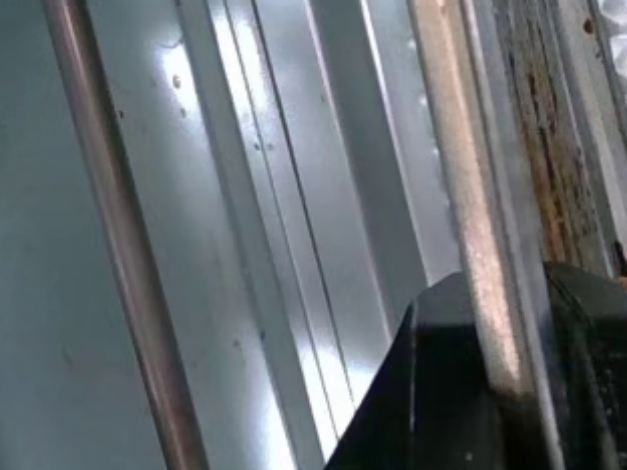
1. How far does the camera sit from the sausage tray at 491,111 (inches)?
2.6in
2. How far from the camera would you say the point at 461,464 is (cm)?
6.1cm
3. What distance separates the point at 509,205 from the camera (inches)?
2.6in
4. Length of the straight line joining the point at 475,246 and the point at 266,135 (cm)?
19.3cm
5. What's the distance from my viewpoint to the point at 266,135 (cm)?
25.3cm
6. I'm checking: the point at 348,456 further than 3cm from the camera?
yes
